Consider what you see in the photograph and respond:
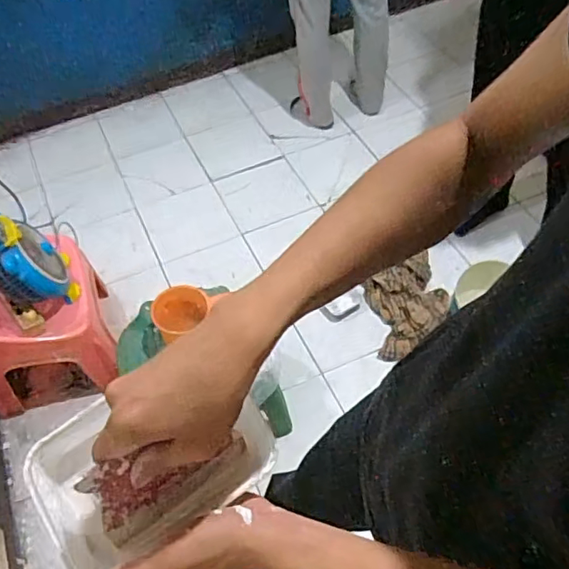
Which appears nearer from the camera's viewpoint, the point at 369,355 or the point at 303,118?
the point at 369,355

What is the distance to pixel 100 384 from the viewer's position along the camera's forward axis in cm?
147.7

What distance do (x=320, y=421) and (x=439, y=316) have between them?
43.0cm

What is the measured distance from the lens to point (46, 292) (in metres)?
1.291

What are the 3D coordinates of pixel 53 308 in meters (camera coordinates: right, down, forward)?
(-0.583, 0.059, 1.331)

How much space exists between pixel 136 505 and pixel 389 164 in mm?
313

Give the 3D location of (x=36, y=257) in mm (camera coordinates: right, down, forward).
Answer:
(-587, -64, 1251)

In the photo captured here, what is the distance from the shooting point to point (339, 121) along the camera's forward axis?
2.143m

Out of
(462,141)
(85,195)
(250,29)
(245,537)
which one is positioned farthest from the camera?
(250,29)

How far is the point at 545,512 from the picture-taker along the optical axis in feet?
1.271

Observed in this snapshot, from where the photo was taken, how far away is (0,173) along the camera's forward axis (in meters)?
1.926

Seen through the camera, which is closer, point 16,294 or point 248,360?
point 248,360

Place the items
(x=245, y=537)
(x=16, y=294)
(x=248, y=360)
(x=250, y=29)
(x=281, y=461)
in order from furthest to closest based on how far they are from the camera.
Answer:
1. (x=250, y=29)
2. (x=281, y=461)
3. (x=16, y=294)
4. (x=245, y=537)
5. (x=248, y=360)

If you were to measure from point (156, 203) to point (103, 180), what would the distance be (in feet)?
0.749

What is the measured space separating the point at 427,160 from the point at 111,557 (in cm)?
37.3

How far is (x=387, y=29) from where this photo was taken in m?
2.307

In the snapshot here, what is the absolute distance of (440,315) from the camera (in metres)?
1.522

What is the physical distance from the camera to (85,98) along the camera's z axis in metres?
2.176

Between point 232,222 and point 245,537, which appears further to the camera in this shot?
point 232,222

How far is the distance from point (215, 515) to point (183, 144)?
1848mm

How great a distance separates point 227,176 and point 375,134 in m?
0.635

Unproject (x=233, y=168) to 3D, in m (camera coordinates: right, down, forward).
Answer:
(-0.191, -0.415, 1.997)

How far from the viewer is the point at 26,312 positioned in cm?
128.8
